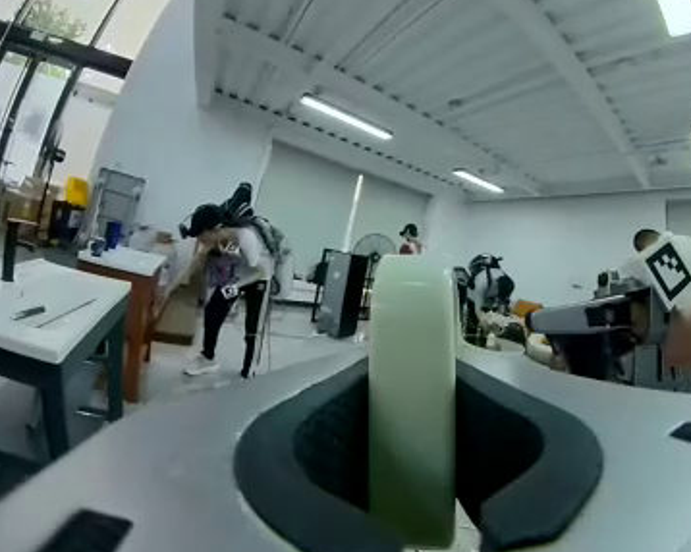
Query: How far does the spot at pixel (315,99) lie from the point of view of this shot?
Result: 2.77 m.
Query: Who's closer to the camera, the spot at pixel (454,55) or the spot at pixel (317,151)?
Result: The spot at pixel (454,55).
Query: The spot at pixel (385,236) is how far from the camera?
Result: 5.43 m.
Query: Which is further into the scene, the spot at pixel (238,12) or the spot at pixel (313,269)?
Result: The spot at pixel (313,269).
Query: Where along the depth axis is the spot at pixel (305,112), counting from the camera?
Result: 4.02 m.
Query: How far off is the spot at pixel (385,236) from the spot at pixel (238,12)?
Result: 4.23 m.
